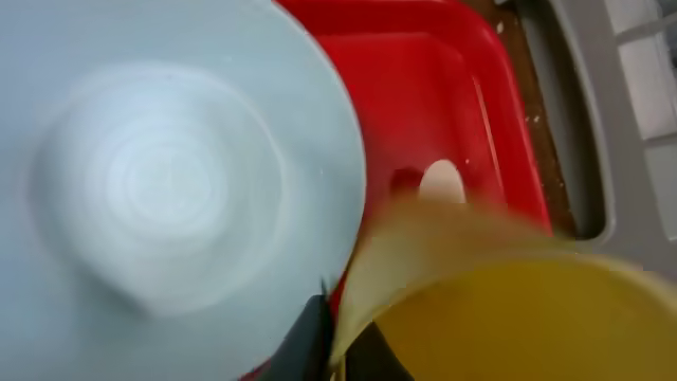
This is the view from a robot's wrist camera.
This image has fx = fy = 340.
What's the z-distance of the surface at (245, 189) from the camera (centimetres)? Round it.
about 14 centimetres
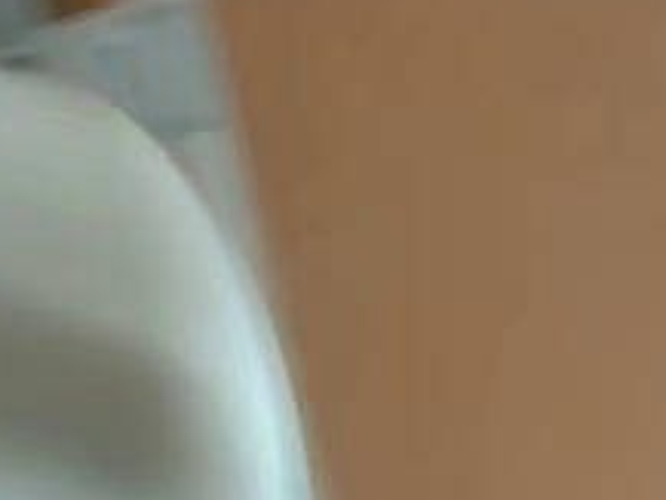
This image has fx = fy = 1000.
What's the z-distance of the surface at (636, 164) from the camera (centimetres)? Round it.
about 33 centimetres
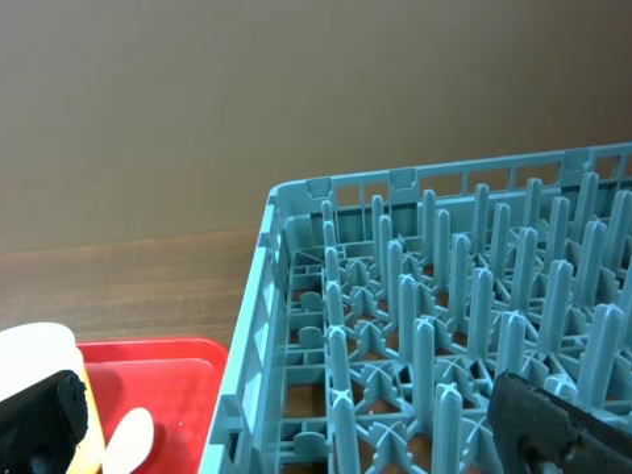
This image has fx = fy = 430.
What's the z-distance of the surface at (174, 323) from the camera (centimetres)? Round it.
about 45 centimetres
